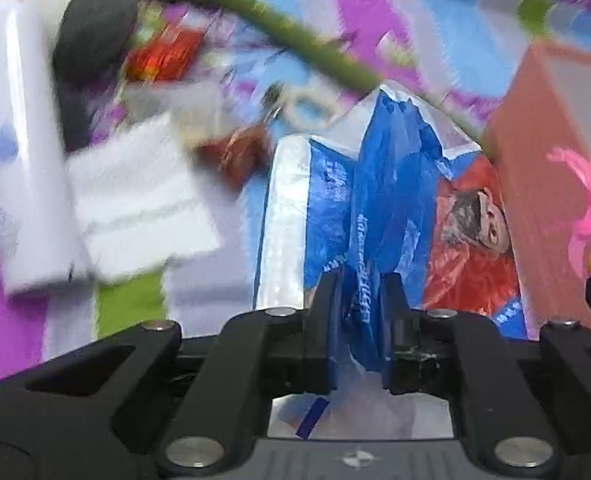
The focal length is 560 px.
[request] Estimate how far from the lens the spot at x=36, y=285 is. Give it in metres.
[reply] 0.313
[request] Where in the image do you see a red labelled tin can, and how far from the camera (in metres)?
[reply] no red labelled tin can visible
[request] Which is more close to camera, the box near x=519, y=166 or the spot at x=450, y=1?
[reply] box near x=519, y=166
[request] distance camera the spot at x=543, y=74
Give it in metres.
[reply] 0.397
